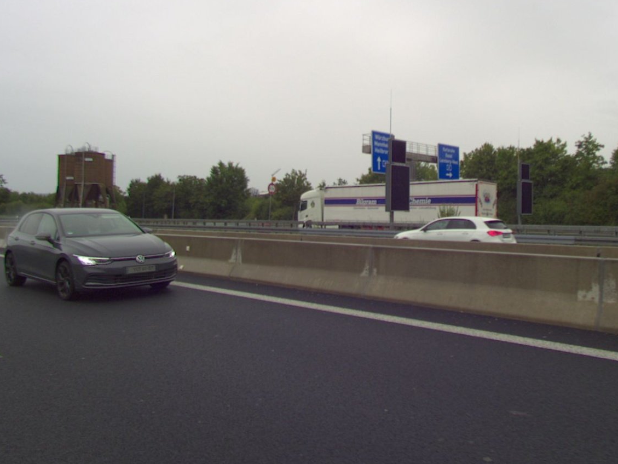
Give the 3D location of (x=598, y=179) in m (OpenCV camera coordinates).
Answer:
(30.76, -5.33, 55.52)

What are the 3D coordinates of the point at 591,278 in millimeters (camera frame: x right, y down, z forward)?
(3325, 535, 6225)

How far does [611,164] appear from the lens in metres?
60.4

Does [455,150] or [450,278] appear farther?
[455,150]

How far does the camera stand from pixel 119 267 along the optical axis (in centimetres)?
1016

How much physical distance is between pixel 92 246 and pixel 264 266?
3.06 m

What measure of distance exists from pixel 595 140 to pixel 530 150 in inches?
287

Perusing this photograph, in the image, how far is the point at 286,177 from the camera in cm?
7835

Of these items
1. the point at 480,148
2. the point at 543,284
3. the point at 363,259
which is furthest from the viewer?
the point at 480,148

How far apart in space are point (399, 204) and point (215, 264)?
18484 mm

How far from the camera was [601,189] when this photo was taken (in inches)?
2141

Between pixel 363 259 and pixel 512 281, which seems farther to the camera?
pixel 363 259

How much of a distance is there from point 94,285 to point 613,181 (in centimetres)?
5715

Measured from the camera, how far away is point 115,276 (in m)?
10.1

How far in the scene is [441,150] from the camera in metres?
52.5

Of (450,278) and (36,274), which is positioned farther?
(36,274)

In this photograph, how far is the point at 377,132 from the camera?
45.7m

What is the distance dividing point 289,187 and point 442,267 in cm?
6975

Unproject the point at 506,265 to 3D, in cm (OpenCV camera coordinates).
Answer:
(259, 43, 700)

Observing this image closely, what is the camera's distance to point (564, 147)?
207 feet

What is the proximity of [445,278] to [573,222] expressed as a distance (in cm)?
5506

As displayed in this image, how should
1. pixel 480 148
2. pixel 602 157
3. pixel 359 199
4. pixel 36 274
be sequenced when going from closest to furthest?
pixel 36 274, pixel 359 199, pixel 602 157, pixel 480 148

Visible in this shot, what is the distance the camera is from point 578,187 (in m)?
58.1
